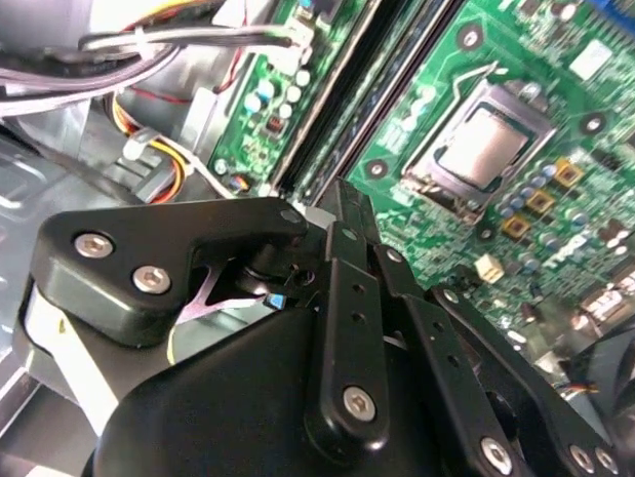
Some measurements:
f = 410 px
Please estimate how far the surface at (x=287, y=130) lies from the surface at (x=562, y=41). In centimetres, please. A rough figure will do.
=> 13 cm
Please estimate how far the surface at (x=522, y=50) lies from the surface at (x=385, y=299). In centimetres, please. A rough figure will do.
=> 14 cm
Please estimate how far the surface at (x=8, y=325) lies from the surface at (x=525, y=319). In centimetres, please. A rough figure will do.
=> 27 cm
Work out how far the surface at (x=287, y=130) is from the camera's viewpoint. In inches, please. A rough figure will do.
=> 8 in
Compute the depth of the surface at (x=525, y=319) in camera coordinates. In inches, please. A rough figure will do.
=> 10 in
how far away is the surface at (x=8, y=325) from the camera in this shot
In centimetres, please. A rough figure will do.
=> 11 cm
